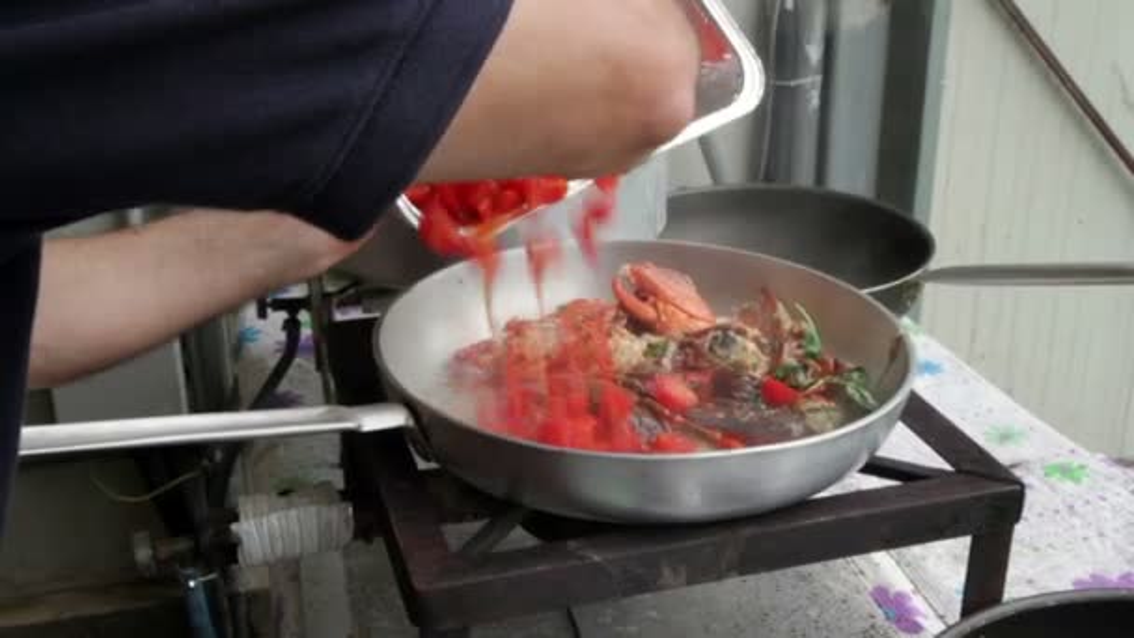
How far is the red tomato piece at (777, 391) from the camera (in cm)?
81.6
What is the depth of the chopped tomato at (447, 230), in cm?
87.8
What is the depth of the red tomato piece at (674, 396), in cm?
80.4
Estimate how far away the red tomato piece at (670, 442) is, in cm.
72.5
